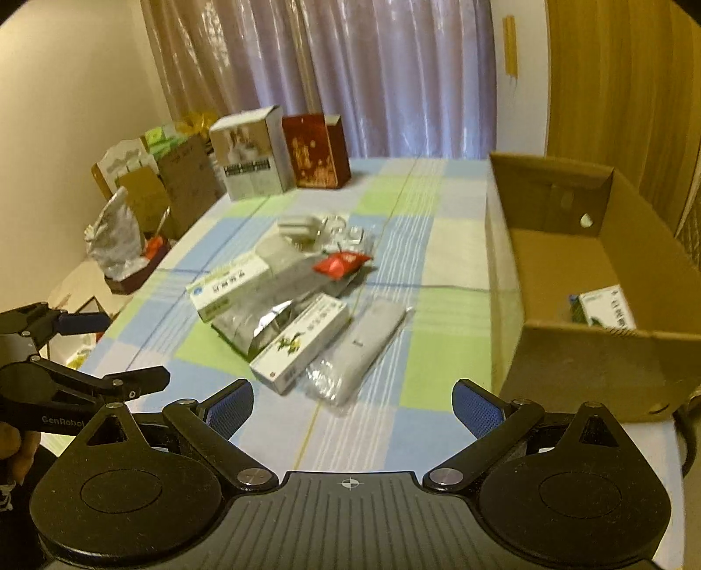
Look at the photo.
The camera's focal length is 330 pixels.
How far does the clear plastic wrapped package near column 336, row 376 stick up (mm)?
It's 19 millimetres tall.

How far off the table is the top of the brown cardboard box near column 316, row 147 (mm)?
It reaches 151 millimetres.

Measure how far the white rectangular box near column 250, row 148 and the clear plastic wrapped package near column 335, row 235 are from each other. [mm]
Just about 297 millimetres.

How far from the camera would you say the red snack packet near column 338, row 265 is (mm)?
About 407 millimetres from the camera.

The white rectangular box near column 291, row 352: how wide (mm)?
Just about 44 millimetres.

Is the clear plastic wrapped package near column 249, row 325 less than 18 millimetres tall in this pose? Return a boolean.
false

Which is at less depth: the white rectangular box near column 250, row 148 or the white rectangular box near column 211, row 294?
The white rectangular box near column 211, row 294, by the look of it.

